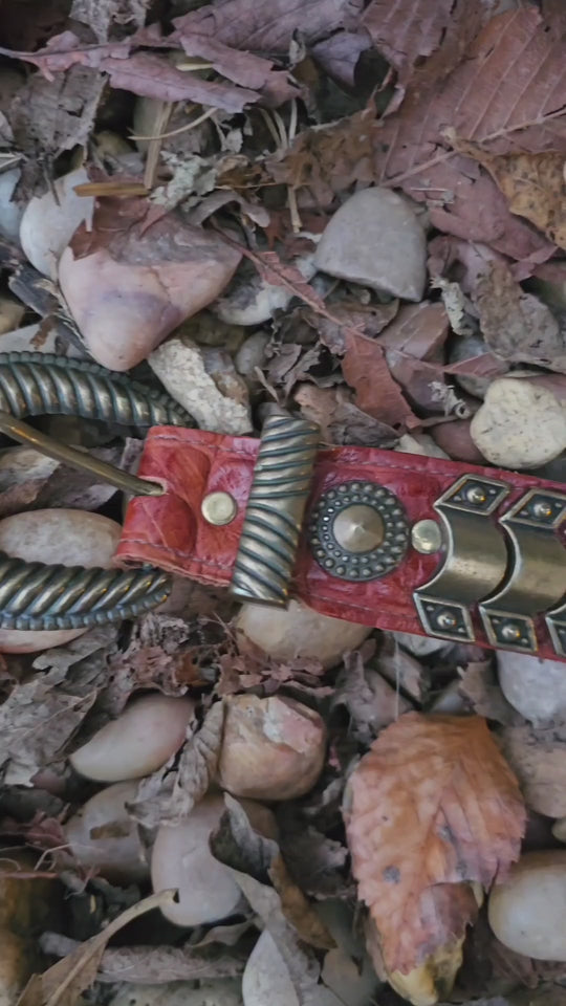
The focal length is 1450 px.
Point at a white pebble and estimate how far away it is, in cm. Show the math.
Position in the image: (299, 633)
Endpoints: (235, 622), (363, 641)
Apparent size = sqrt((363 - 235)^2 + (641 - 622)^2) = 129 px
True size: about 3.6 cm
Depth = focal length * true size / apparent size = 1450 * 3.6 / 129 = 40.5 cm
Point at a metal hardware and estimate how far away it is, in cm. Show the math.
Position in the image: (275, 511)
Endpoints: (256, 602), (294, 419)
Apparent size = sqrt((294 - 256)^2 + (602 - 419)^2) = 187 px
True size: about 4.8 cm
Depth = focal length * true size / apparent size = 1450 * 4.8 / 187 = 37.2 cm
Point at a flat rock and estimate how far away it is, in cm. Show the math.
Position in the image: (140, 285)
Endpoints: (73, 316), (226, 245)
Apparent size = sqrt((226 - 73)^2 + (316 - 245)^2) = 169 px
True size: about 4.5 cm
Depth = focal length * true size / apparent size = 1450 * 4.5 / 169 = 38.6 cm
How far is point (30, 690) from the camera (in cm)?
39.0
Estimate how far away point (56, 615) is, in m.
0.371
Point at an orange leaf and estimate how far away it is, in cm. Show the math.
Position in the image: (431, 830)
Endpoints: (404, 972), (450, 717)
Apparent size = sqrt((450 - 404)^2 + (972 - 717)^2) = 259 px
True size: about 6.8 cm
Depth = focal length * true size / apparent size = 1450 * 6.8 / 259 = 38.1 cm
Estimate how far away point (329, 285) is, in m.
0.394
